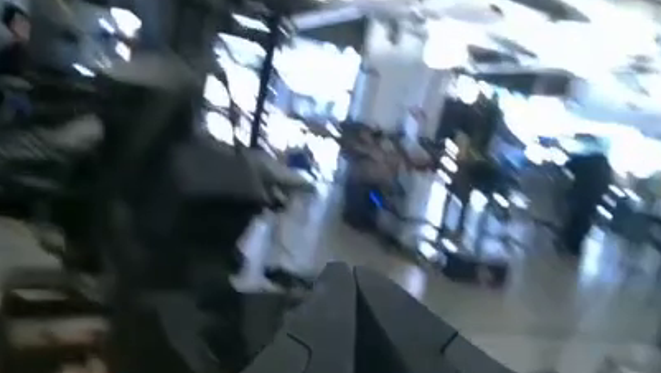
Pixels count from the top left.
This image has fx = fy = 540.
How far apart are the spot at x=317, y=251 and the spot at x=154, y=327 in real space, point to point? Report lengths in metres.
~4.10 metres

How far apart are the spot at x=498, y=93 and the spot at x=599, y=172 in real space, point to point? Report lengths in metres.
~1.10 metres

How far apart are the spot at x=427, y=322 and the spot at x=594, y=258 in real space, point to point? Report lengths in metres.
~5.18 metres

